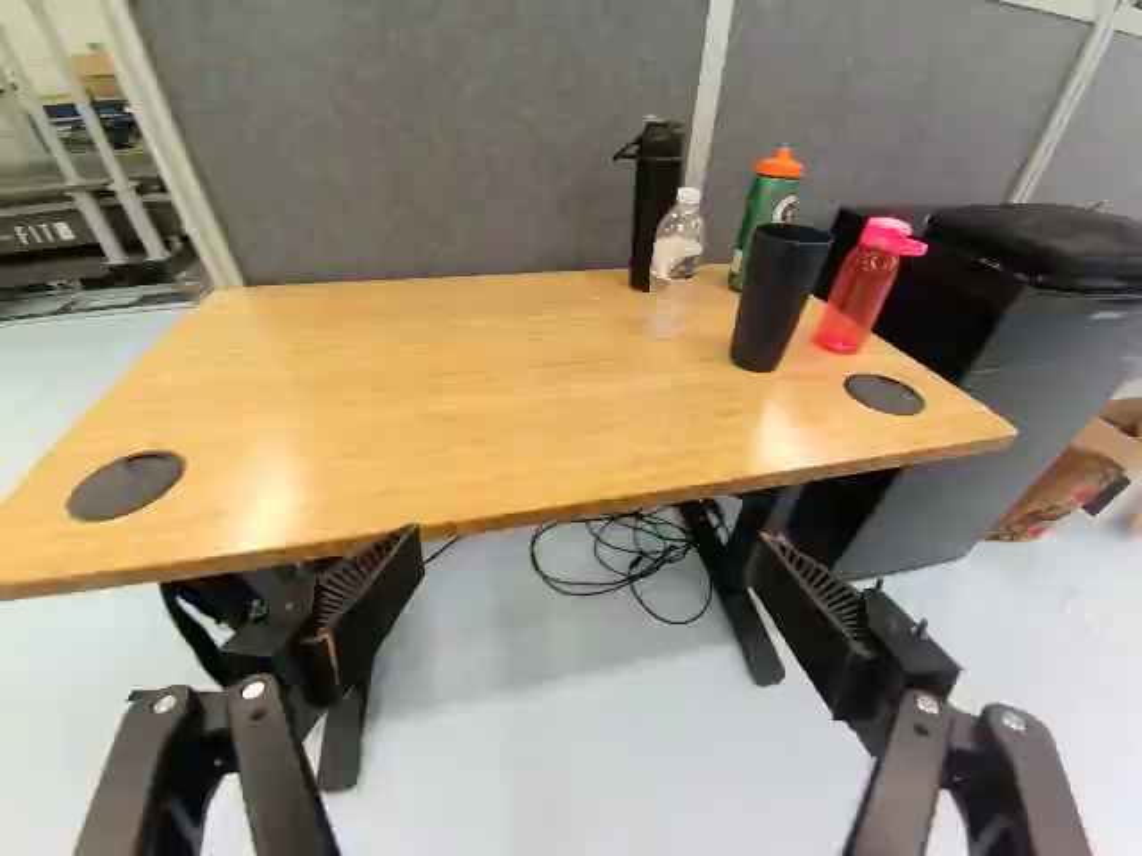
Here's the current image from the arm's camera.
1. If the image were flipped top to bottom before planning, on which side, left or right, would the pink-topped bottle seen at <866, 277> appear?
Right.
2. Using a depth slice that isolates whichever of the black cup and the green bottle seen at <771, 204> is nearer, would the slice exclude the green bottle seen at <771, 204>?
Yes.
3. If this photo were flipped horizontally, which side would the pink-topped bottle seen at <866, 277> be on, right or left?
Left.
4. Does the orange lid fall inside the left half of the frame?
No.
